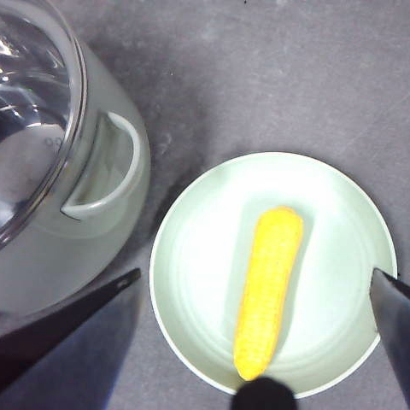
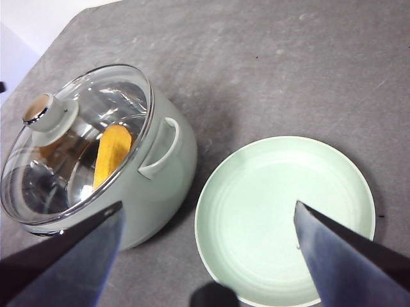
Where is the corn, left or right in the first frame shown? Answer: Right.
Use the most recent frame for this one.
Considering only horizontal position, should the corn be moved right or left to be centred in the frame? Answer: Right.
